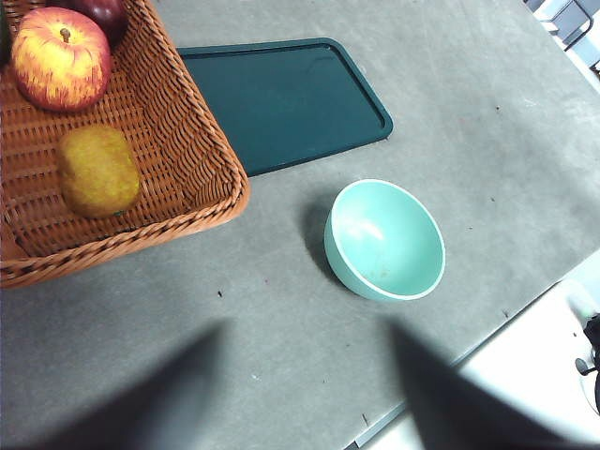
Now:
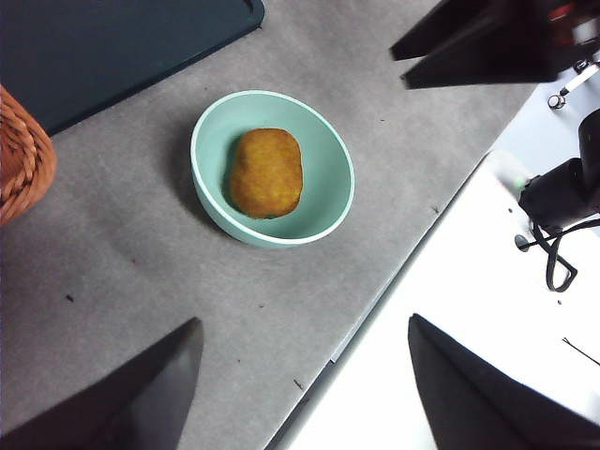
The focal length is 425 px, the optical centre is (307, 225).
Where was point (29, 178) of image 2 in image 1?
[233, 203]
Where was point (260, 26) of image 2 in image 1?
[386, 138]
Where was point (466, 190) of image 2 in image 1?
[536, 306]
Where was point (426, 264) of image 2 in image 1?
[489, 357]
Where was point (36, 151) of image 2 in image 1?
[240, 187]
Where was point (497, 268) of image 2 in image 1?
[555, 382]
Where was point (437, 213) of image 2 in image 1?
[507, 317]
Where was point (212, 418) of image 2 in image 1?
[295, 419]
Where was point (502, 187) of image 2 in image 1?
[571, 312]
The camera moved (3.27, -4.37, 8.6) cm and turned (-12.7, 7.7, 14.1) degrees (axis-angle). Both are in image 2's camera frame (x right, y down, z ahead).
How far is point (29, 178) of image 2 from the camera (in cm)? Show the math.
Match in image 1: (233, 203)
Lens distortion: small
With the camera's turn undone = (233, 203) rotated by (12.7, -7.7, -14.1) degrees = (154, 132)
Parallax in x = 154 - 29 = 125 px
Pixels from centre = 154 - 307 = -153 px
Depth = (focal length * move right - pixels from centre * move ahead) / parallax = (425 * 3.27 - (-153) * 8.6) / 125 = (1389.75 - (-1315.8)) / 125 = 2705.55 / 125 = 21.6 cm
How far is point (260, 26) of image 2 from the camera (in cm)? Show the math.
Match in image 1: (386, 138)
Lens distortion: small
With the camera's turn undone = (386, 138) rotated by (12.7, -7.7, -14.1) degrees = (295, 25)
Parallax in x = 295 - 260 = 35 px
Pixels from centre = 295 - 307 = -12 px
Depth = (focal length * move right - pixels from centre * move ahead) / parallax = (425 * 3.27 - (-12) * 8.6) / 35 = (1389.75 - (-103.2)) / 35 = 1492.95 / 35 = 42.7 cm
